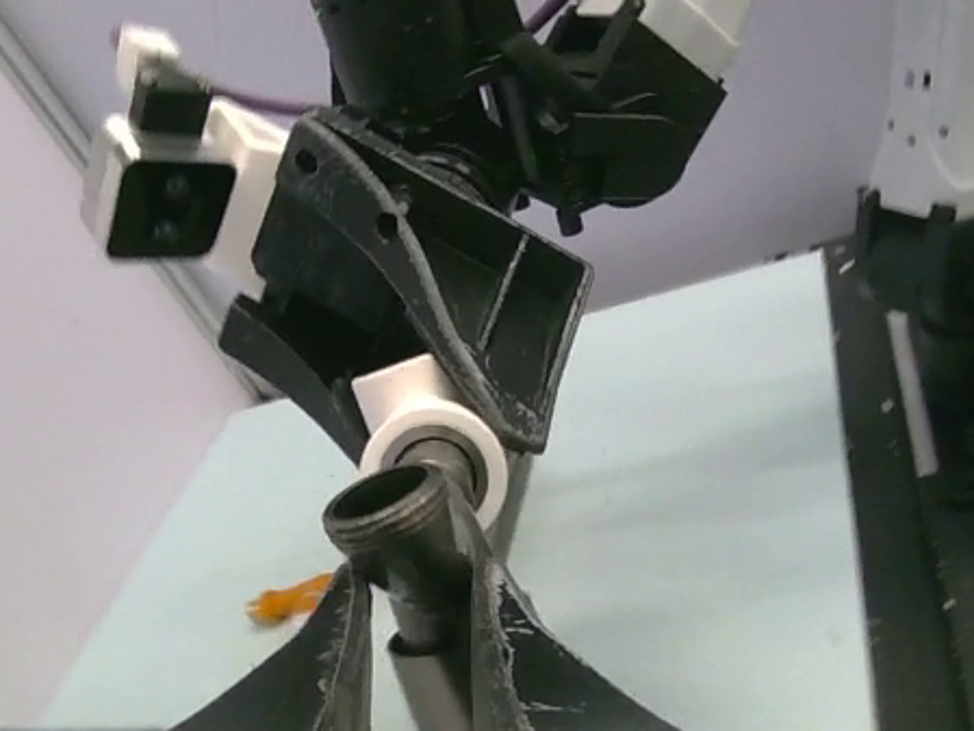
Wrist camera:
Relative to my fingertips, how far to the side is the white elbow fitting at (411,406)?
About 0.7 centimetres left, I think.
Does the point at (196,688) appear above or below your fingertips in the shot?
The point at (196,688) appears below the fingertips in the shot.
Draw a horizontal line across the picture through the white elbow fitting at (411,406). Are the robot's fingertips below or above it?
The robot's fingertips appear below the white elbow fitting at (411,406) in the picture.
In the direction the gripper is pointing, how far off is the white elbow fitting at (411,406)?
Roughly 7.8 centimetres.
